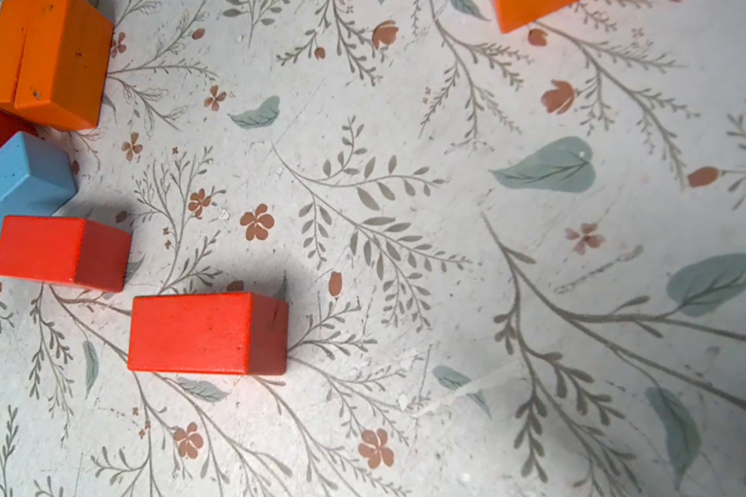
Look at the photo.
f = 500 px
[request] The red block located at (190, 333) — real length?
[reply] around 0.064 m
[request] Which has the lower depth value, the red block located at (190, 333) or the orange brick located at (72, 32)?
[reply] The red block, by the look of it.
[request] Find the real distance, not the image one, between the orange brick located at (72, 32) and the red block located at (190, 333).
[reply] 0.176 m
